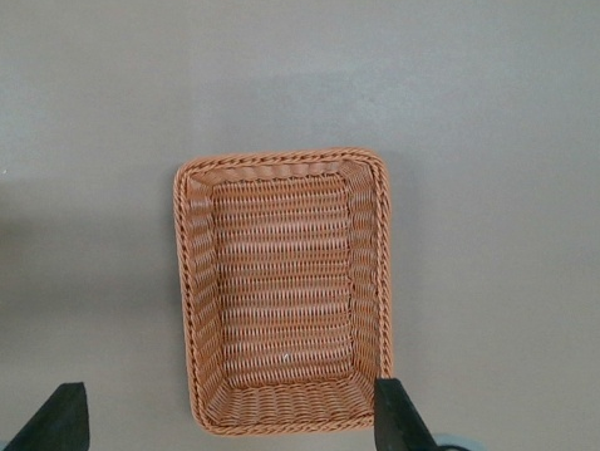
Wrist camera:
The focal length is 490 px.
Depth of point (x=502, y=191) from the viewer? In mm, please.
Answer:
That's 621 millimetres.
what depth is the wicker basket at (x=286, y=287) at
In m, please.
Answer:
Close to 0.623 metres.
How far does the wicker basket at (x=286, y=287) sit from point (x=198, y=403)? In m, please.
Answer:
Looks like 0.176 metres.
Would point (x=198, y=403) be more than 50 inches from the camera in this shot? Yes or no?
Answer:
no
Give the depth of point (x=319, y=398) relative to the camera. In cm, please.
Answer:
The camera is 61.8 centimetres from point (x=319, y=398).
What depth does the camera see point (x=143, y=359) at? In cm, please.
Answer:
I'd say 62.5 centimetres.
